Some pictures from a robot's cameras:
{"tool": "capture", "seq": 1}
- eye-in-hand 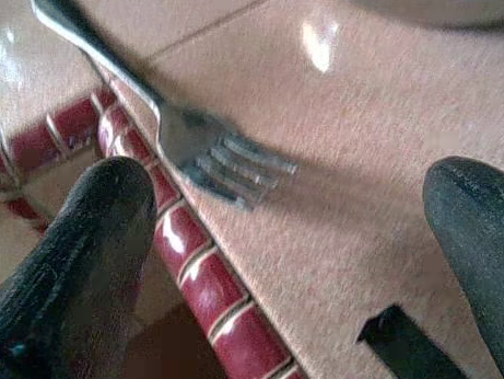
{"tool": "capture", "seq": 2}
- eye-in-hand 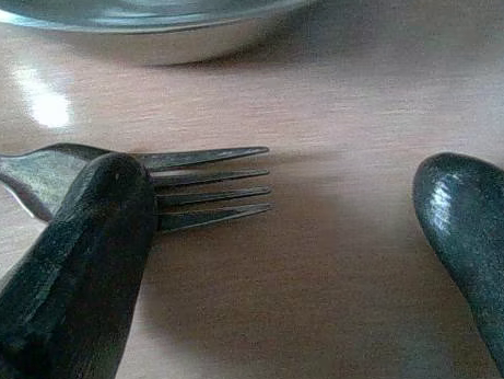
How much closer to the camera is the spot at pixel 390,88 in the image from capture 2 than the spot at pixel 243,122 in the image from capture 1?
2.3 cm
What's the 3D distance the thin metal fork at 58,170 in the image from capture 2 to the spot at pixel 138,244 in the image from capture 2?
3.6 cm
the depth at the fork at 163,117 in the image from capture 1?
16.0 cm
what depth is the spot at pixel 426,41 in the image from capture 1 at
16.1 cm
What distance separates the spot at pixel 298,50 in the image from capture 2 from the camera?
13.7 cm
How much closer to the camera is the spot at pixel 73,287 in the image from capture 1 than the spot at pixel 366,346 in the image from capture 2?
2.8 cm
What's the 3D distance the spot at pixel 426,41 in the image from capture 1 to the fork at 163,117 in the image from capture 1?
10.3 cm
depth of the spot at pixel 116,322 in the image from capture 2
7.4 cm
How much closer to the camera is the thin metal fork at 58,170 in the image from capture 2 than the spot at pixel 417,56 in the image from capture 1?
5.3 cm
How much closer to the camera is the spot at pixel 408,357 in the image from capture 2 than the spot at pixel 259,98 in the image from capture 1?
6.9 cm
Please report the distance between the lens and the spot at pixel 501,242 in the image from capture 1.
7.2 cm
